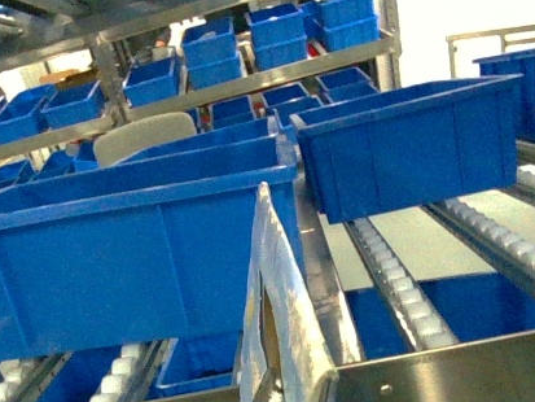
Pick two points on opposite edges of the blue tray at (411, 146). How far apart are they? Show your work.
Actual span ~ 33.8 cm
Edges: (306, 170), (512, 124)
Apparent span = sqrt((512 - 306)**2 + (170 - 124)**2) = 211 px
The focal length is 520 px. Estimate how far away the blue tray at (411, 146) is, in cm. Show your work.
Depth = focal length * actual span / apparent span = 520 * 33.8 / 211 = 83.3 cm
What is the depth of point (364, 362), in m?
0.410
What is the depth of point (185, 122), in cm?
184.8
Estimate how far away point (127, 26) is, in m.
1.093
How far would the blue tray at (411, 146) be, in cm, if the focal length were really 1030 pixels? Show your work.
Depth = focal length * actual span / apparent span = 1030 * 33.8 / 211 = 165.0 cm
